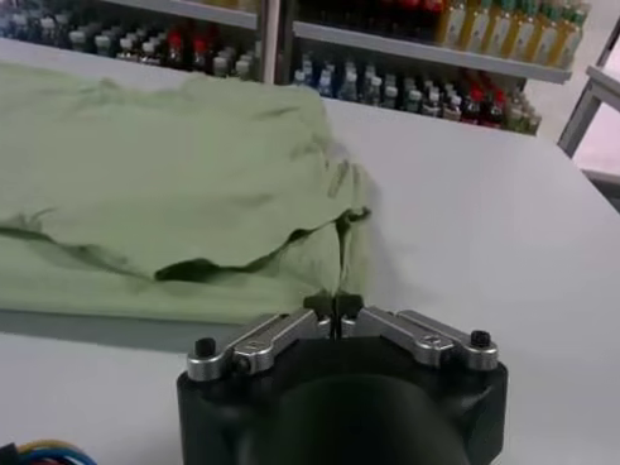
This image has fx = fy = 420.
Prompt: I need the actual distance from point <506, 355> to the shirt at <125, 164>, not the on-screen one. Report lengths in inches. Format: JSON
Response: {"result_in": 12.5}

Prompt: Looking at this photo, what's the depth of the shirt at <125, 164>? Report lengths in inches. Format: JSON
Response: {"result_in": 13.8}

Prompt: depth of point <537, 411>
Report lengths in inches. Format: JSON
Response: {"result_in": 8.6}

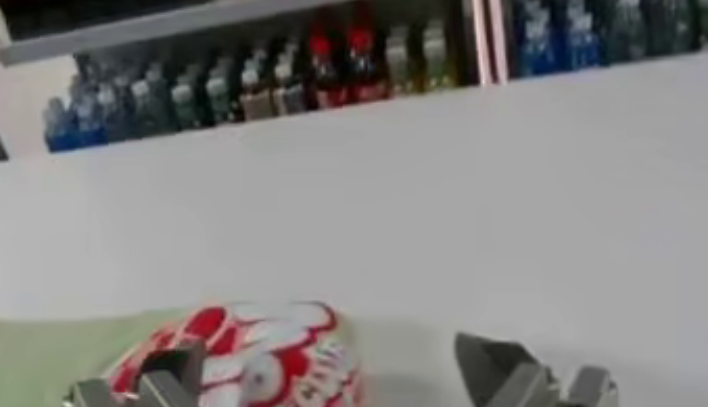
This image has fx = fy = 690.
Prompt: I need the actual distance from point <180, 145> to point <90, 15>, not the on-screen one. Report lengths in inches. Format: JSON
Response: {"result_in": 37.8}

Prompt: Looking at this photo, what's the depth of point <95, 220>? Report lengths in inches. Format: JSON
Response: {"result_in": 16.6}

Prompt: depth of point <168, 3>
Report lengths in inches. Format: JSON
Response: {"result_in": 51.2}

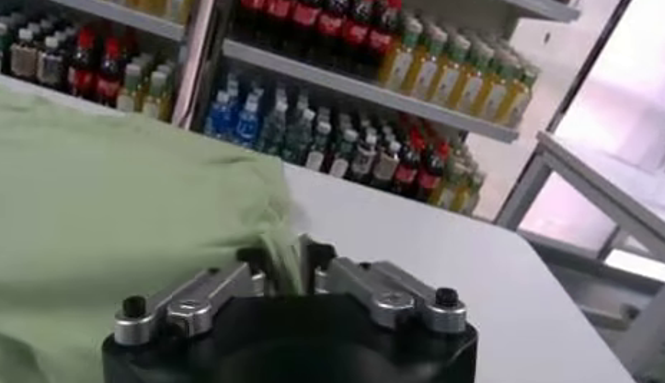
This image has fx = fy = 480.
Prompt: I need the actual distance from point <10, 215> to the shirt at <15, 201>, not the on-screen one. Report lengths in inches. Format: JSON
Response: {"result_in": 0.7}

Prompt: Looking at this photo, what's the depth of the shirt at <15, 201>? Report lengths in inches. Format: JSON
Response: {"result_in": 11.9}

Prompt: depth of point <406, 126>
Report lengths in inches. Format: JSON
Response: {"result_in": 60.6}

